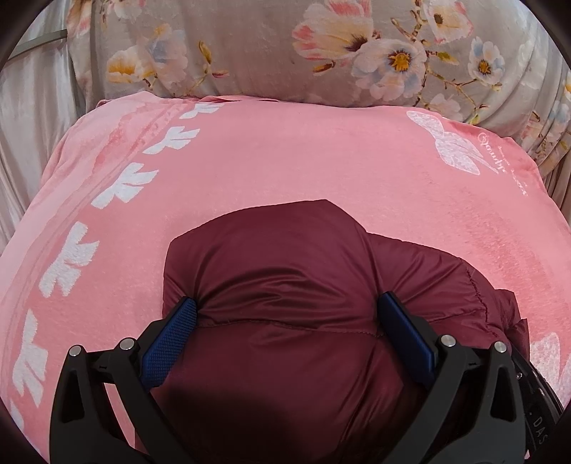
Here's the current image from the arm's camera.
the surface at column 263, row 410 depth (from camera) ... 0.069 meters.
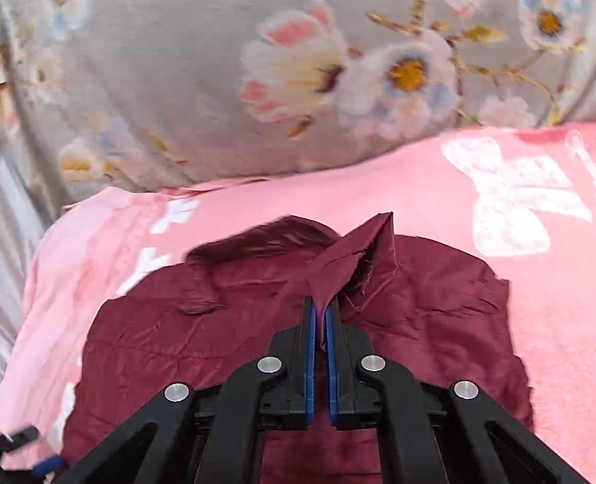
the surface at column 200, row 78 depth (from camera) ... 0.403 meters.
